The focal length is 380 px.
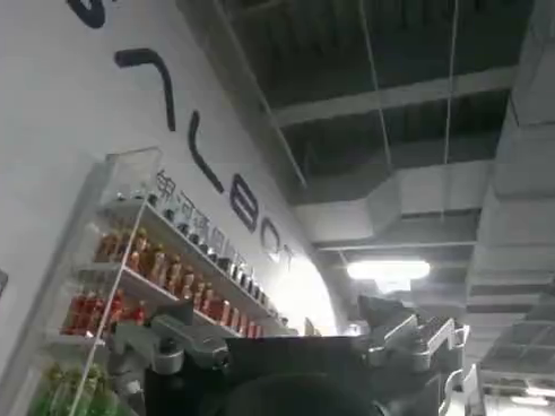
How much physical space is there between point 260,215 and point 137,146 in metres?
1.885

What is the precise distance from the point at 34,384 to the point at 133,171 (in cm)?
116.9

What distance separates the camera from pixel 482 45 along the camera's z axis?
2.947m

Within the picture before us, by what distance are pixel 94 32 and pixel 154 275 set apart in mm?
1429

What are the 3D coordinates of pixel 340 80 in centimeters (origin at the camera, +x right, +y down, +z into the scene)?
(58.3, -117.4, 351.4)

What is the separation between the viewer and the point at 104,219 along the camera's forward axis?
191.9 cm

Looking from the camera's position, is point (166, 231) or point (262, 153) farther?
point (262, 153)

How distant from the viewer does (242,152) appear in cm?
379.5

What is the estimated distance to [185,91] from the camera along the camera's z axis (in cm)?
294.0

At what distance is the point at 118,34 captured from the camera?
2.280m

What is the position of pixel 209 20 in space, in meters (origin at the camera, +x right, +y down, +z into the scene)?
(-0.600, -1.643, 3.291)

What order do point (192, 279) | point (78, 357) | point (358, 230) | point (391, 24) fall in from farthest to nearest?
point (358, 230), point (391, 24), point (192, 279), point (78, 357)

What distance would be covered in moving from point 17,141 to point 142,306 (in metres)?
0.964

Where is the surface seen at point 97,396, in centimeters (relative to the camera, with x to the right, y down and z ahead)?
(-74.5, 77.9, 149.3)

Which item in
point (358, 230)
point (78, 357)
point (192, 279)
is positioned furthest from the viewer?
point (358, 230)

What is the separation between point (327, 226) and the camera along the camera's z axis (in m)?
5.107

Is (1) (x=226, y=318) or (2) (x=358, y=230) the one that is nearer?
(1) (x=226, y=318)

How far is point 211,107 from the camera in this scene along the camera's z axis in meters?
3.284

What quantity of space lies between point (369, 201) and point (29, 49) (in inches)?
137.39

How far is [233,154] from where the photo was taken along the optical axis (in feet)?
11.813

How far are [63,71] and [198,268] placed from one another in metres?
1.293

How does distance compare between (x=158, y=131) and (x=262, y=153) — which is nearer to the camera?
(x=158, y=131)

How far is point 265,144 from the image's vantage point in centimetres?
437.3
